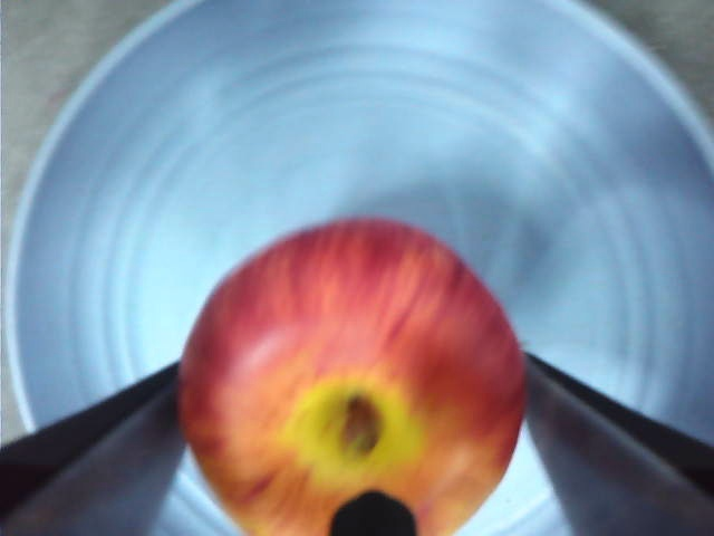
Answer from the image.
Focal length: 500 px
### What depth would a depth sensor at the camera report for the point at 495,350?
A: 0.060 meters B: 0.088 meters
B

### The point at 5,166 closer than the point at 90,188?
A: Yes B: No
B

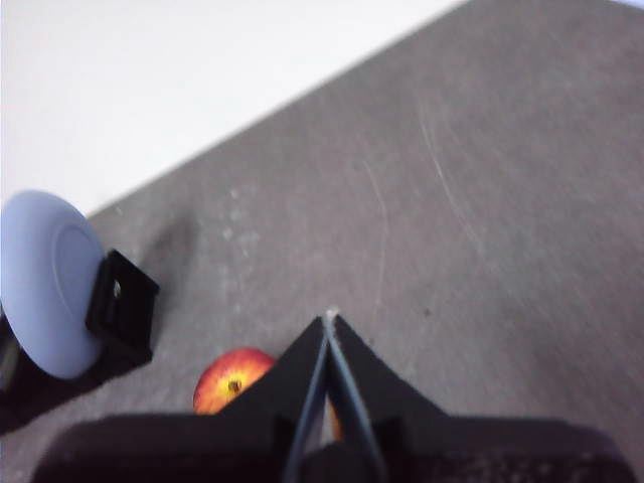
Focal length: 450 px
### What depth would a depth sensor at the camera report for the point at 283,367?
A: 0.096 meters B: 0.054 meters C: 0.030 meters
A

### The point at 412,24 closer than the point at 312,214?
A: Yes B: No
B

